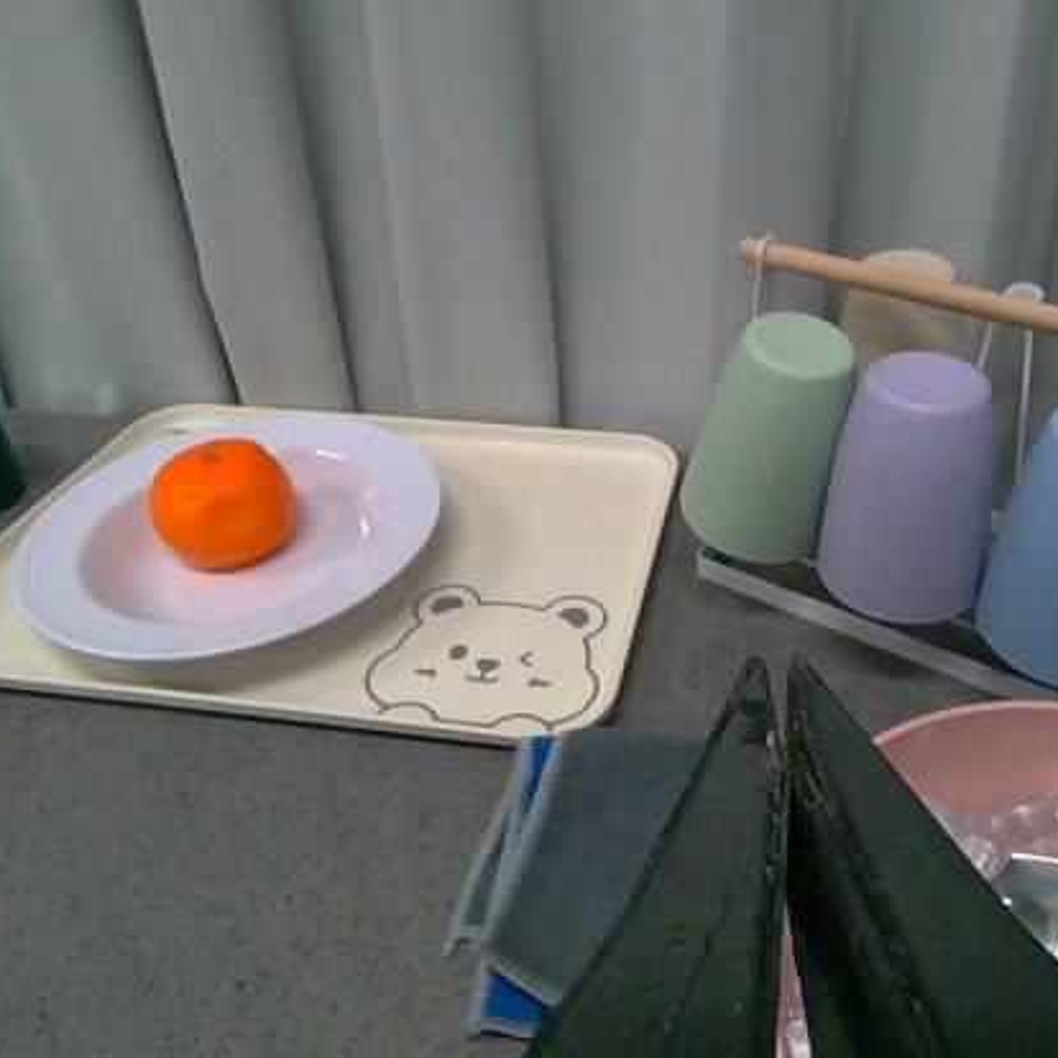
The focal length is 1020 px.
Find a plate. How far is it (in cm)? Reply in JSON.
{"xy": [98, 583], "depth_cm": 54.3}
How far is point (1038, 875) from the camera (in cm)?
30.8
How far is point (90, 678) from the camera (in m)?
0.51
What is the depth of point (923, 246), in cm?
61.5
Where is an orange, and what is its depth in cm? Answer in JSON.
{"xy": [223, 497], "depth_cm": 55.3}
